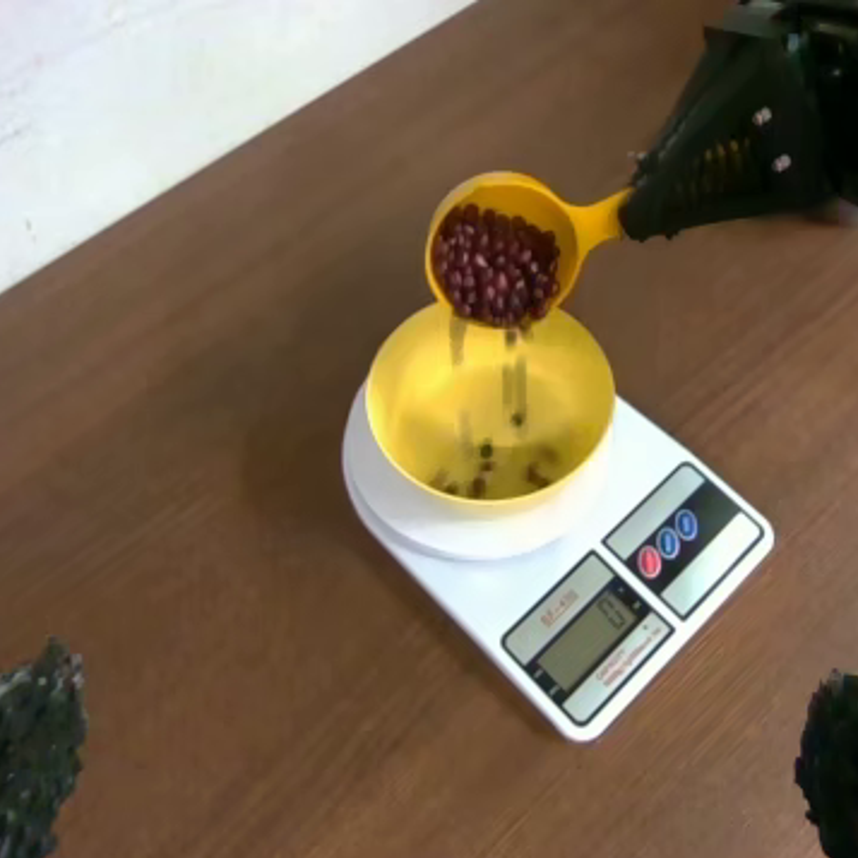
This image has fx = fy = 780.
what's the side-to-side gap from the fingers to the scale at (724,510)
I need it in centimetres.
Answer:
14.0 cm to the right
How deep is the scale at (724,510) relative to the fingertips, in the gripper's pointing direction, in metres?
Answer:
About 0.279 m
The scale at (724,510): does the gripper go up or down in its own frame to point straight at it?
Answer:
Down
